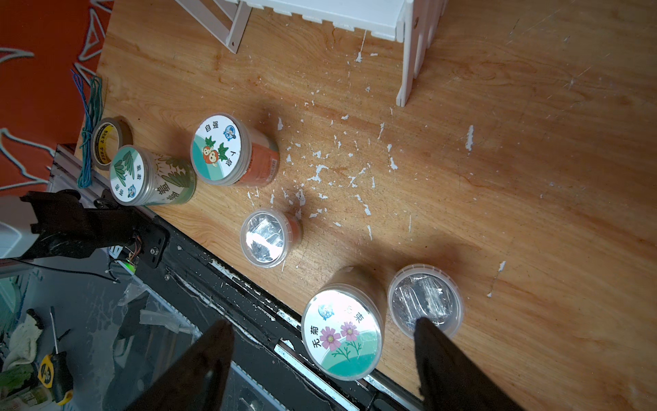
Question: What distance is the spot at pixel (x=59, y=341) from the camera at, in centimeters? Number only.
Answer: 53.1

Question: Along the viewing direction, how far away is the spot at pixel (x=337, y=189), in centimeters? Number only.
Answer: 32.2

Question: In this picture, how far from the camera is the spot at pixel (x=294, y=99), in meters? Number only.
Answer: 0.346

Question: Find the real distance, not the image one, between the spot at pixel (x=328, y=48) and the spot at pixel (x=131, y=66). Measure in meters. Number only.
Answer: 0.420

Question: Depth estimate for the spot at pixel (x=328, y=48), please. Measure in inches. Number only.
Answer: 13.0

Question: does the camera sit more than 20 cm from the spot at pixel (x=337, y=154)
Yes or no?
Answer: Yes.

